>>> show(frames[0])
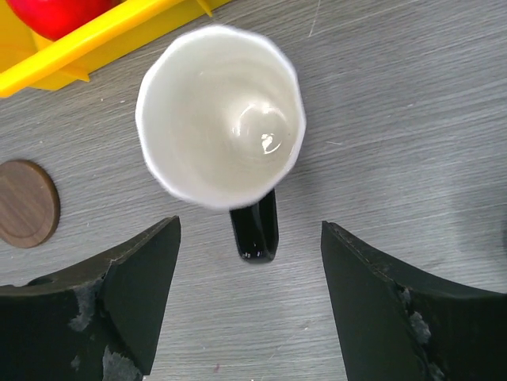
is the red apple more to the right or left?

left

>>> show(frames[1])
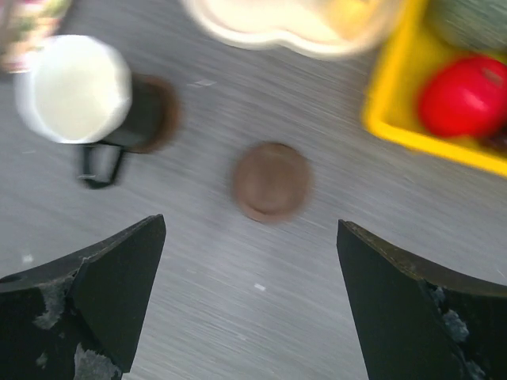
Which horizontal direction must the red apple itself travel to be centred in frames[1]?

left

